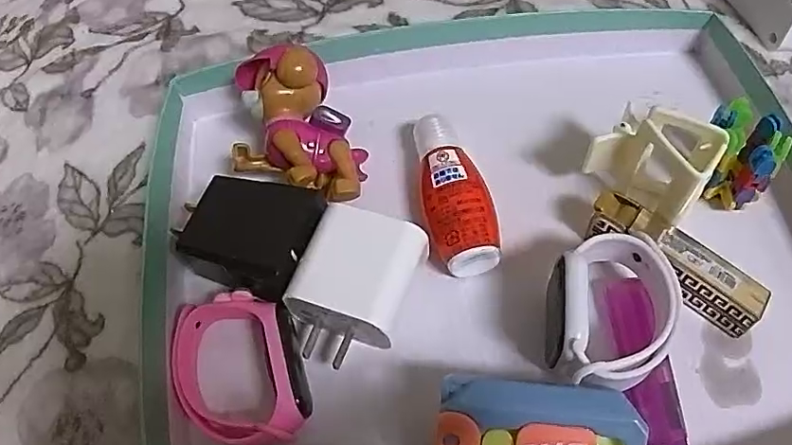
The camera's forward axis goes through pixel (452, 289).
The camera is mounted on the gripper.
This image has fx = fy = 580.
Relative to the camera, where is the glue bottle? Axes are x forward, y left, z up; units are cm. 22.6, -0.1, 4.2
